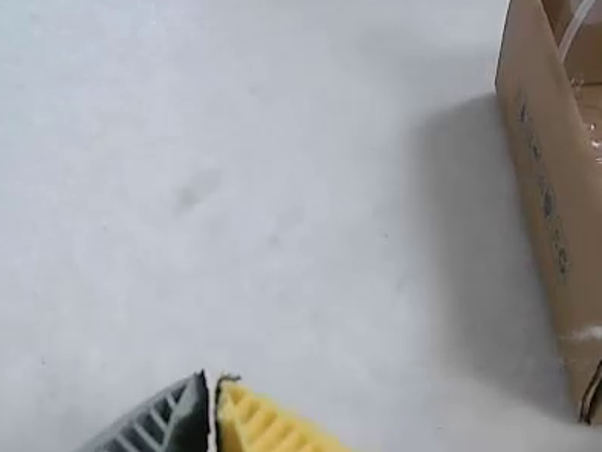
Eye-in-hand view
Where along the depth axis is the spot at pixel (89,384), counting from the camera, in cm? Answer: 26.4
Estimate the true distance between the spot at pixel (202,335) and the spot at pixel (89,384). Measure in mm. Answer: 48
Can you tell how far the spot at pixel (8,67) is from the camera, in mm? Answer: 405
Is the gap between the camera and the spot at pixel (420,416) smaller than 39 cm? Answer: Yes
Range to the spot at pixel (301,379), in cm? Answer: 26.1
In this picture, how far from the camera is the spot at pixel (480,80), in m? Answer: 0.374
